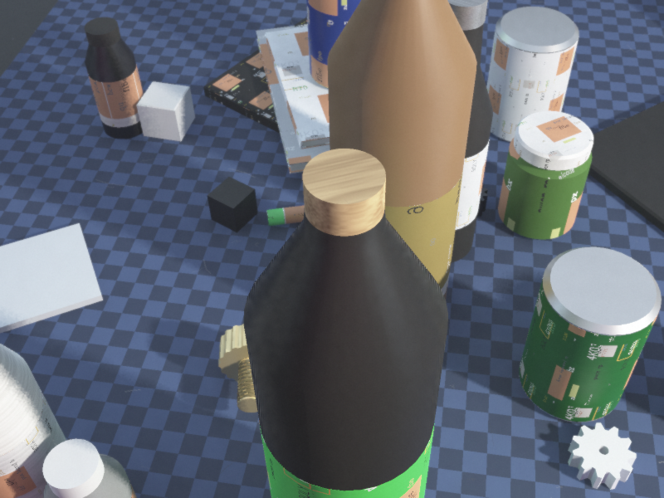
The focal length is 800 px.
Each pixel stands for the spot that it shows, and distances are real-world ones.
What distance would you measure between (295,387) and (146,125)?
0.527m

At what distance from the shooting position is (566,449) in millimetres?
555

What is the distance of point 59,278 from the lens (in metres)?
0.664

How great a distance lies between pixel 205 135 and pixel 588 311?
17.35 inches

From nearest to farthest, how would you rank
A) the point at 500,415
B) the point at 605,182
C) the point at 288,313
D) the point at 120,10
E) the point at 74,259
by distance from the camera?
the point at 288,313 → the point at 500,415 → the point at 74,259 → the point at 605,182 → the point at 120,10

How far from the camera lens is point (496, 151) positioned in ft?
2.536

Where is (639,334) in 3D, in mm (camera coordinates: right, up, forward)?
(191, -53, 497)

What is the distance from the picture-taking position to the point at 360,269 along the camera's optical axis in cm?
29.9

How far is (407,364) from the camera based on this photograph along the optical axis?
318 millimetres

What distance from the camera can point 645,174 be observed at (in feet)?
2.390

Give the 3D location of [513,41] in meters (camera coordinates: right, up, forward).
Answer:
(0.160, 0.182, 0.707)

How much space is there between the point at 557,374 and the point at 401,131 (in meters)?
0.204

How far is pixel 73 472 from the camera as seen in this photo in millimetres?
434

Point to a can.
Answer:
(587,332)

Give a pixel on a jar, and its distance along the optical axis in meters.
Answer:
(545, 174), 0.635 meters

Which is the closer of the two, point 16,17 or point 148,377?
point 148,377

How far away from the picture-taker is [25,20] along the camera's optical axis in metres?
2.160

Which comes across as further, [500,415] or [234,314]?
[234,314]

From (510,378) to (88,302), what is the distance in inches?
13.32
